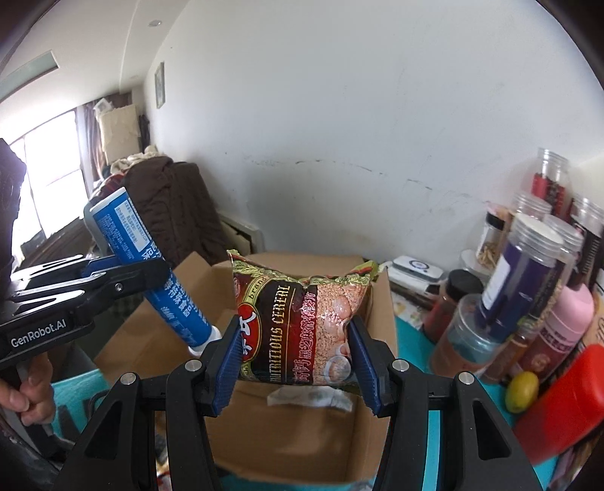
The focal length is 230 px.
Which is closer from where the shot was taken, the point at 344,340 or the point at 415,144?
the point at 344,340

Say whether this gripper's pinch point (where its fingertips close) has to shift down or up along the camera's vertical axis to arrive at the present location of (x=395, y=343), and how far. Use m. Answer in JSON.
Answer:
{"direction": "down", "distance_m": 0.033}

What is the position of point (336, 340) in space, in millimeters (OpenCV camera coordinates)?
(17, 36, 95)

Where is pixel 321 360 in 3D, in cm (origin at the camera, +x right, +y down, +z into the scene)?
(1.0, 4.5, 9.6)

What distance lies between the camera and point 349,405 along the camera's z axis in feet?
0.670

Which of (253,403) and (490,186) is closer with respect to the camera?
(253,403)

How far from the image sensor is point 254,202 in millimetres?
818

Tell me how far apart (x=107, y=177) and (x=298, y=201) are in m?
2.030

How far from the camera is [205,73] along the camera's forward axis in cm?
73.2

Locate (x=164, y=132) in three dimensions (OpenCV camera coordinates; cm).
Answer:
(-108.4, -102.6, 146.6)

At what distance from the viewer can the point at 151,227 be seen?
2.040 feet

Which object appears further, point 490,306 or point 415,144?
point 415,144

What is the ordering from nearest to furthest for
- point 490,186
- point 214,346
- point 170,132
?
point 214,346 < point 490,186 < point 170,132

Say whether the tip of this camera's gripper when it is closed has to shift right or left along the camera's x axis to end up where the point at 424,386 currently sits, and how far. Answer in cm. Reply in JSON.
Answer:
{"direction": "right", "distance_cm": 4.1}

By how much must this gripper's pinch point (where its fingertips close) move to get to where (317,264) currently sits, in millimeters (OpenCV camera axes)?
(33, -25, 266)

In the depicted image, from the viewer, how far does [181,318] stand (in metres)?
0.150

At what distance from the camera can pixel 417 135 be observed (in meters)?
0.327

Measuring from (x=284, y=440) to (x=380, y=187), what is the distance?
1.477ft

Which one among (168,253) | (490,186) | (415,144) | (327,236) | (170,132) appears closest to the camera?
(490,186)

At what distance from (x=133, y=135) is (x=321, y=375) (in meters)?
3.033

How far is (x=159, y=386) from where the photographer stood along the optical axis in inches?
2.51

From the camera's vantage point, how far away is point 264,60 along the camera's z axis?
19.27 inches

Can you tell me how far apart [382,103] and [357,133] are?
87 millimetres

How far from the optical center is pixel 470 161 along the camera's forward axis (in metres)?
0.275

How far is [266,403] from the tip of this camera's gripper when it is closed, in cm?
17.6

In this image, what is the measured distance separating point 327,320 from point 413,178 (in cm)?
38.1

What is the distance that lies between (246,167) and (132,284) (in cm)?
74.7
